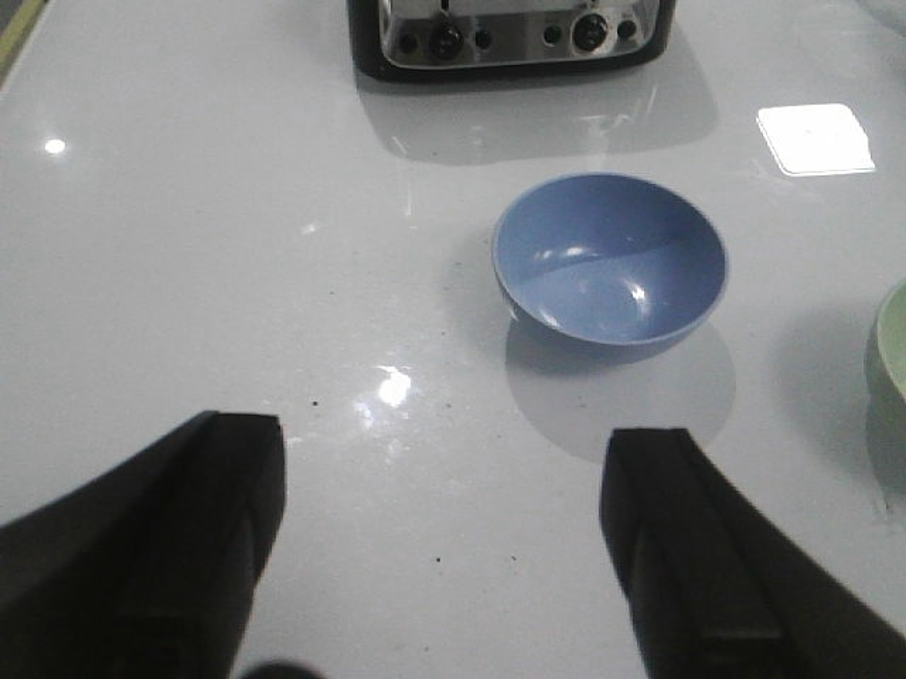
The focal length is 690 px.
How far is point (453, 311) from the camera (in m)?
0.447
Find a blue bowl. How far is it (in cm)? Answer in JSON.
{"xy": [612, 268], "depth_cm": 45.9}
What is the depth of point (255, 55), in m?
0.627
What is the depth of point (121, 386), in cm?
41.7
